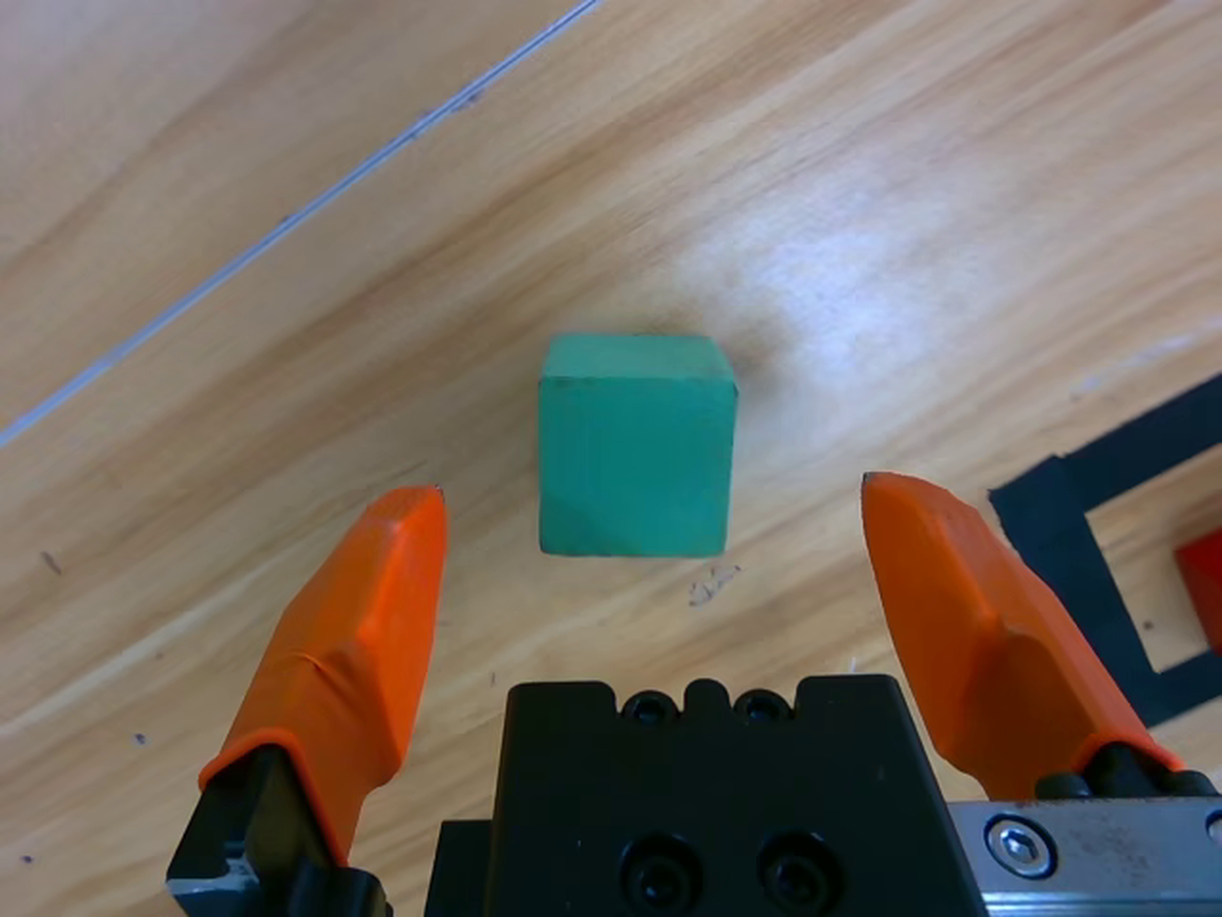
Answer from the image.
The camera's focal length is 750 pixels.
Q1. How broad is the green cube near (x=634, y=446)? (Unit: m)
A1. ~0.039m

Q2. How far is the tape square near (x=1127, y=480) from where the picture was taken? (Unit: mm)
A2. ~200mm

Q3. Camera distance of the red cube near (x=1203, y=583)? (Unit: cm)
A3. ~20.4cm

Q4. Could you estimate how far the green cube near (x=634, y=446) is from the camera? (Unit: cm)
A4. ~15.4cm

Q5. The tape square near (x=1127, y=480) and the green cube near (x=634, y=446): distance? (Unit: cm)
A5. ~14.2cm

